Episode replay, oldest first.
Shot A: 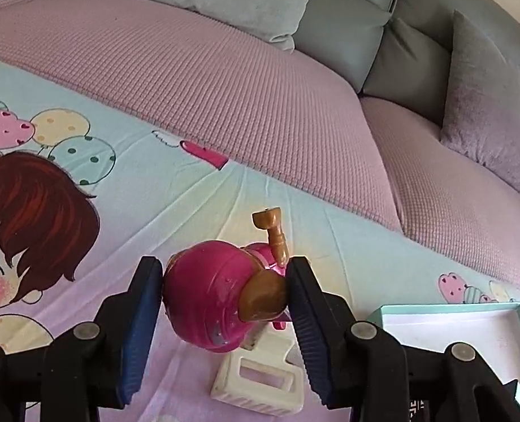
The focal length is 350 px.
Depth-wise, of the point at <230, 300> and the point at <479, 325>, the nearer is the point at <230, 300>.
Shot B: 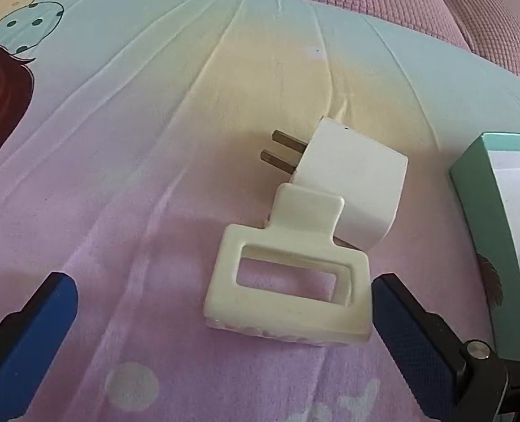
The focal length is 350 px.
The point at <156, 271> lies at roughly 121 millimeters from the camera.
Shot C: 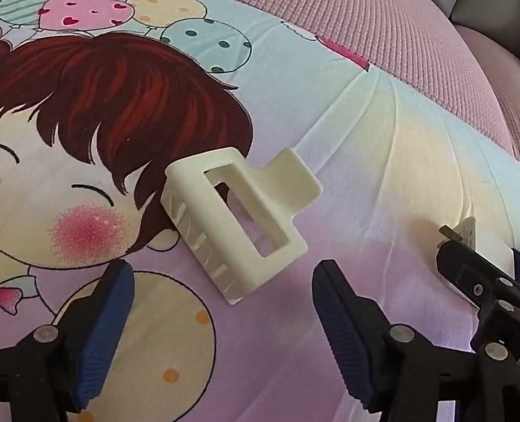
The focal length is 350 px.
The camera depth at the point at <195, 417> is 104 millimeters.
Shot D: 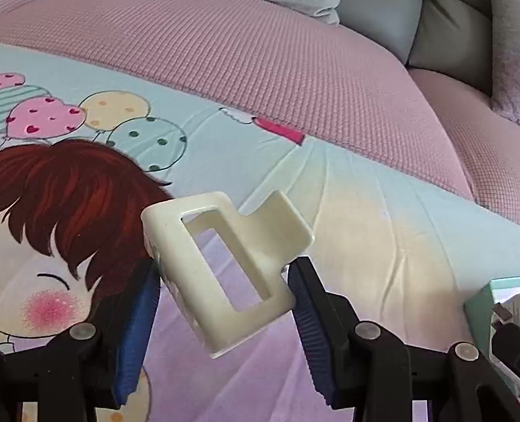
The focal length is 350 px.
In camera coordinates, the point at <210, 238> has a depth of 204 millimeters.
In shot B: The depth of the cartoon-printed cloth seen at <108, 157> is 136 millimeters.
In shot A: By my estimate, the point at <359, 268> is 325 millimeters from the camera.
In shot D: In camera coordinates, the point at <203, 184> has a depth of 231 millimeters.
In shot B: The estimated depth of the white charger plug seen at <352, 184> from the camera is 125 millimeters.
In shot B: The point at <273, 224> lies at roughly 115 millimeters from the camera.
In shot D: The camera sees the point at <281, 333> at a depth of 180 millimeters.
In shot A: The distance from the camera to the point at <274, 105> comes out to 487 millimeters.
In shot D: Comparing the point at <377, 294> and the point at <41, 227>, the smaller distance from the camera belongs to the point at <41, 227>.
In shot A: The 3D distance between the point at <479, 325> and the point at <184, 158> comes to 386 millimeters.
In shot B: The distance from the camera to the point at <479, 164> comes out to 140 millimeters.
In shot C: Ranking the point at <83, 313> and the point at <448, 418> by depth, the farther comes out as the point at <448, 418>.
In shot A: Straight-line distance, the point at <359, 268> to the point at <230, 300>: 246 millimeters.
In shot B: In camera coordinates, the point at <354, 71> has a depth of 186 millimeters.
